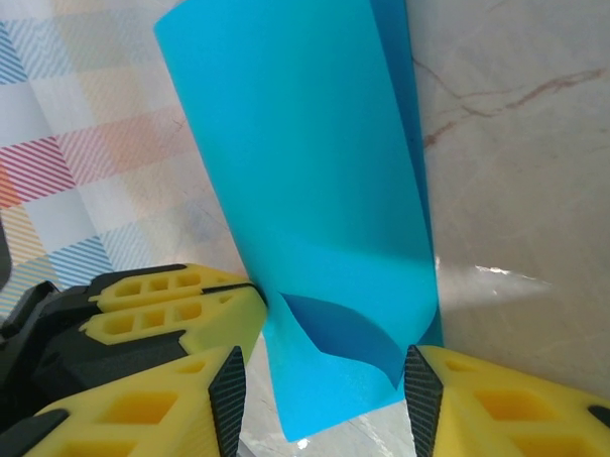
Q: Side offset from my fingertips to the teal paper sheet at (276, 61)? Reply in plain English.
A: The side offset from the fingertips to the teal paper sheet at (276, 61) works out to 1.2 cm left.
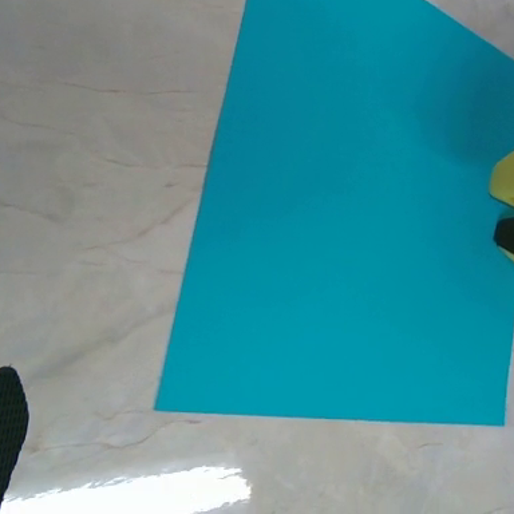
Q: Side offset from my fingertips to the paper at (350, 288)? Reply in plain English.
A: The side offset from the fingertips to the paper at (350, 288) works out to 3.1 cm right.
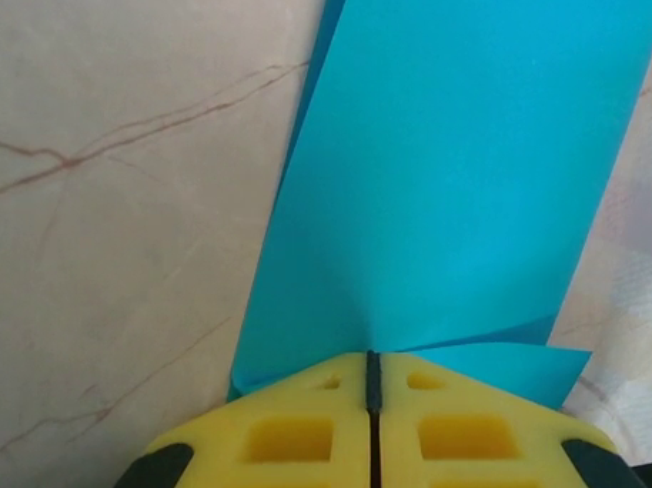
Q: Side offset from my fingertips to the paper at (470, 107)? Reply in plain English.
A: The side offset from the fingertips to the paper at (470, 107) works out to 1.6 cm right.
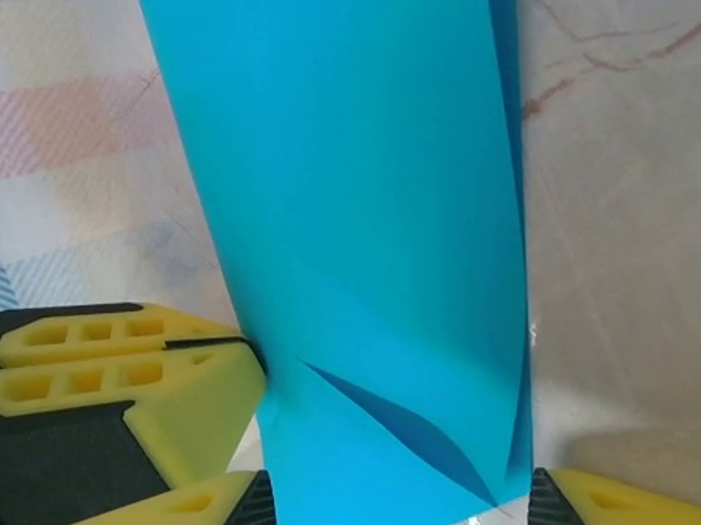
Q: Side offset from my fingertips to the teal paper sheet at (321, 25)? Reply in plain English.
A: The side offset from the fingertips to the teal paper sheet at (321, 25) works out to 1.3 cm left.
